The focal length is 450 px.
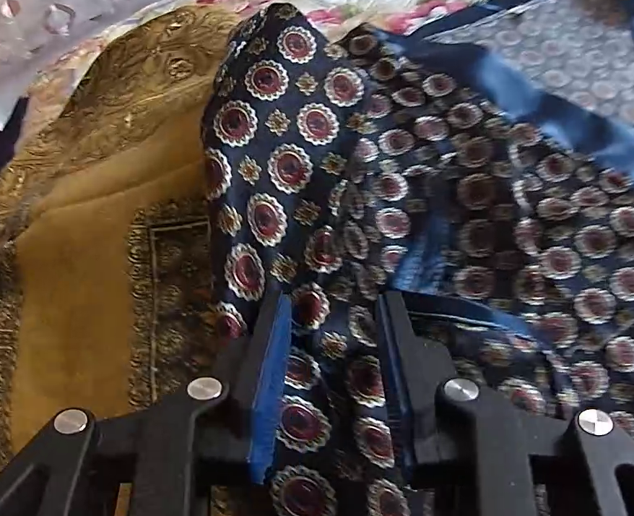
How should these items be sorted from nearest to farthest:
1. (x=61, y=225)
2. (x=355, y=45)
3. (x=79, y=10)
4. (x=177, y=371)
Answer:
1. (x=177, y=371)
2. (x=61, y=225)
3. (x=355, y=45)
4. (x=79, y=10)

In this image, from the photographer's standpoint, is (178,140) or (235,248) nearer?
(235,248)

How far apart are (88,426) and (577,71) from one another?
25.2 centimetres

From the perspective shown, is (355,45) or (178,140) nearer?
(178,140)

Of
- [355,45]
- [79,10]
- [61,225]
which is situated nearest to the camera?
[61,225]

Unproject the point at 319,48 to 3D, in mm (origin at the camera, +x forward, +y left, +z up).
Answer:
(149, -1, 76)

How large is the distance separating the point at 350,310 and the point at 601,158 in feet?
0.44

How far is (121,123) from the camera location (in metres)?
0.19

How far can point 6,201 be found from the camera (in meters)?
0.18

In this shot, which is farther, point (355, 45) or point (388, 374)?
point (355, 45)

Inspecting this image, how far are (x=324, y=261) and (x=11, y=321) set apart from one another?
0.371ft

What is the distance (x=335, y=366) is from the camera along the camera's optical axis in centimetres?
11.4

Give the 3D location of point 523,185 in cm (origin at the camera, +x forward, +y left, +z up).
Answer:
(16.3, -8.2, 2.7)

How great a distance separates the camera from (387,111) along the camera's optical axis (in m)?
0.19

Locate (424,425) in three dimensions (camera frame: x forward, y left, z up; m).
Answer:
(0.074, -0.019, -0.030)

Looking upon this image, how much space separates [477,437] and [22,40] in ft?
6.55

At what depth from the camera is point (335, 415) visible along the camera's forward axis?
4.16 inches

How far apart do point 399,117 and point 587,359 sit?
127 mm

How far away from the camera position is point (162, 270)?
5.00 inches

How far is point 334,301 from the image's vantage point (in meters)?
0.12

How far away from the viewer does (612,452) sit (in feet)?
0.19

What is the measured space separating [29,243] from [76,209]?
0.02 meters

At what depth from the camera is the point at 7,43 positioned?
134.3 cm
